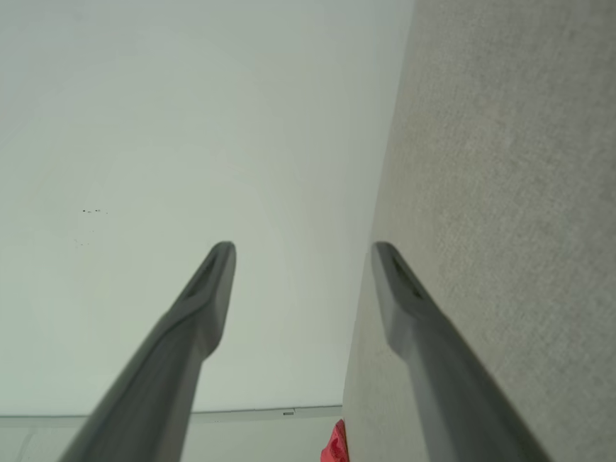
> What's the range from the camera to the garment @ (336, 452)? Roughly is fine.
Close to 62cm.
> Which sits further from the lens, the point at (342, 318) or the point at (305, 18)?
The more distant is the point at (342, 318).
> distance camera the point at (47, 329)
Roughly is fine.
85cm or so.
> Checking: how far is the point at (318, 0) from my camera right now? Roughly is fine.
The camera is 51cm from the point at (318, 0).
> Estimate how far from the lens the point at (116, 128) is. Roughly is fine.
It's roughly 60cm from the lens.
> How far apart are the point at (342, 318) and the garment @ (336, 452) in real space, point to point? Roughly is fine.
They're about 34cm apart.
